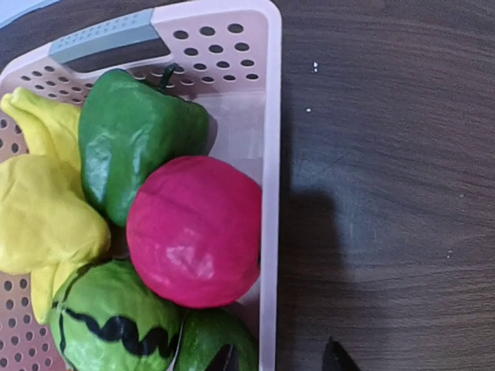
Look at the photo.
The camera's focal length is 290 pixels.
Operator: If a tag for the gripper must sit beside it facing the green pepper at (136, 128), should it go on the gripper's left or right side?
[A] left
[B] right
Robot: A
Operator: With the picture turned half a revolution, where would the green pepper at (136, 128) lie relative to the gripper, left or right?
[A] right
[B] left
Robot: A
